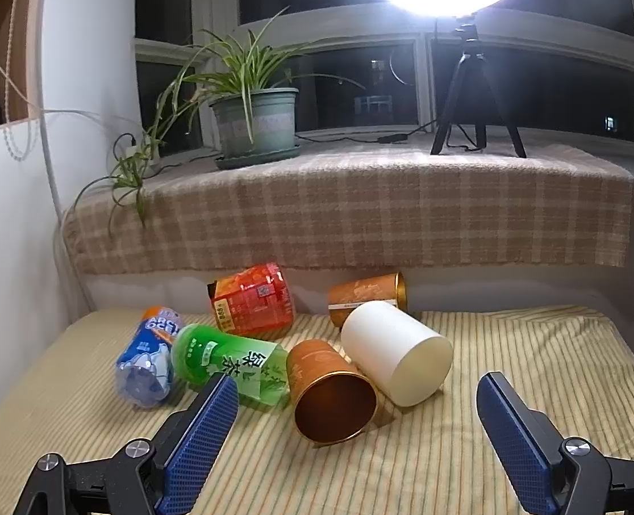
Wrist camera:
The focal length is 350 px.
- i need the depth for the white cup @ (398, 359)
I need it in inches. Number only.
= 10.4
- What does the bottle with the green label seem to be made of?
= It seems to be made of plastic.
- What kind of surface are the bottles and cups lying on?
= They are lying on a striped, fabric-covered surface that looks like a bed.
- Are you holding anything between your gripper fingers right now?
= No, your gripper fingers are open and not holding anything.
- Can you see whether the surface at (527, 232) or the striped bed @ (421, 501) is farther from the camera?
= surface at (527, 232)
